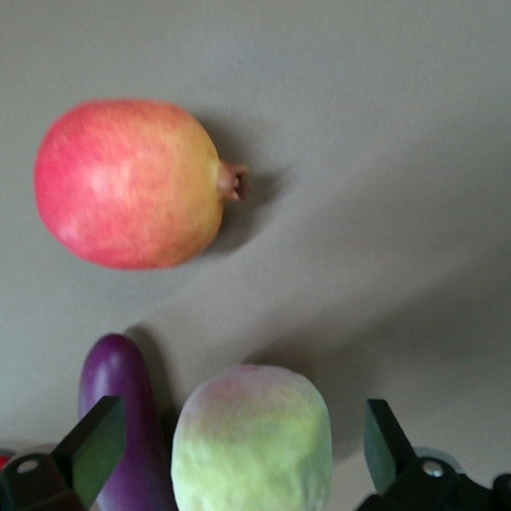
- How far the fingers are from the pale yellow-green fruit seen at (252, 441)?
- 1.3 cm
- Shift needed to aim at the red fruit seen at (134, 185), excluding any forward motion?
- 4.1 cm to the left / 8.7 cm up
